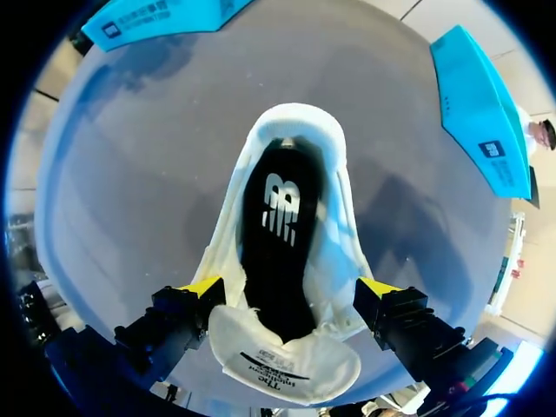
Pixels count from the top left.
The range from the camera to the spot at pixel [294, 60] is 17.7 cm.
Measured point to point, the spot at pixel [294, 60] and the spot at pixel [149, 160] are 22.1 cm apart.
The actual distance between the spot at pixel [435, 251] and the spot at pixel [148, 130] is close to 45.7 cm.
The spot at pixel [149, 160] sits 16.4 cm from the camera.
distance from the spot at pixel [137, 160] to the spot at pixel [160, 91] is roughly 9.8 cm
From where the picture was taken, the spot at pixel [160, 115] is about 16.1 cm away.
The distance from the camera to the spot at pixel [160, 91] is 15.6 cm.
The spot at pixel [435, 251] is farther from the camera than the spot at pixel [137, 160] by 6.8 cm.
